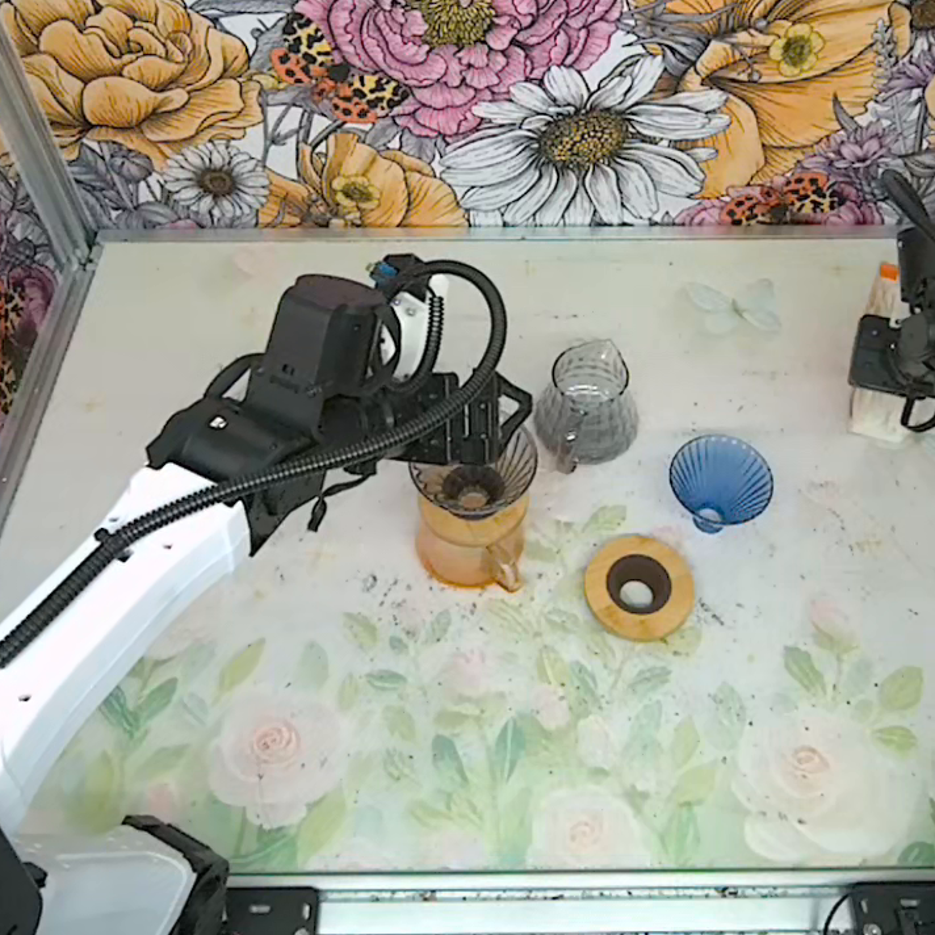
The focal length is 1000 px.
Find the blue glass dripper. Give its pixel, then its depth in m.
(718, 481), 0.975 m
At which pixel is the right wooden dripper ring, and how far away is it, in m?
(640, 628), 0.892 m
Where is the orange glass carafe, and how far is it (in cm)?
(455, 550), 89.4 cm
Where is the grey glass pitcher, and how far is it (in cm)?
(599, 420), 98.9 cm
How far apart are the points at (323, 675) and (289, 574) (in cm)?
10.6
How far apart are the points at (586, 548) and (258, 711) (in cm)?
33.2
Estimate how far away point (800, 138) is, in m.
1.18
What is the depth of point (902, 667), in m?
0.89
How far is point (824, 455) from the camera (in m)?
1.04
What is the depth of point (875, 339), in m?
0.93
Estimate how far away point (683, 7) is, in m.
1.04
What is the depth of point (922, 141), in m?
1.18
